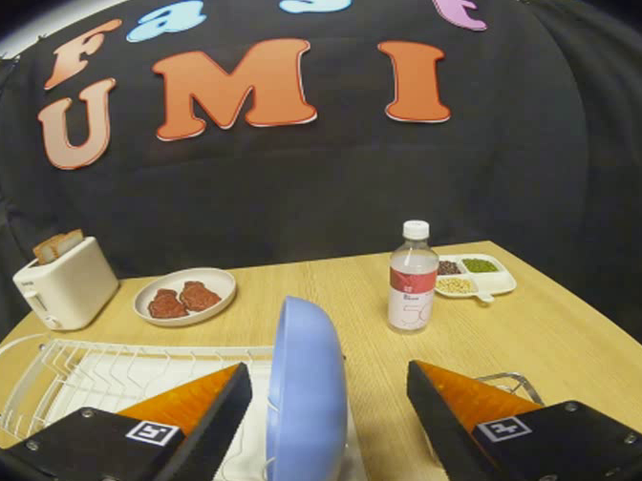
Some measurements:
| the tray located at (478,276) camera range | 50cm. |
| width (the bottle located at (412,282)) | 6cm. |
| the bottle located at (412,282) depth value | 36cm. |
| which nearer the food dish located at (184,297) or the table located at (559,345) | The table. |
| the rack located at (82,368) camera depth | 35cm. |
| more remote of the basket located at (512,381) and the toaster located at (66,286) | The toaster. |
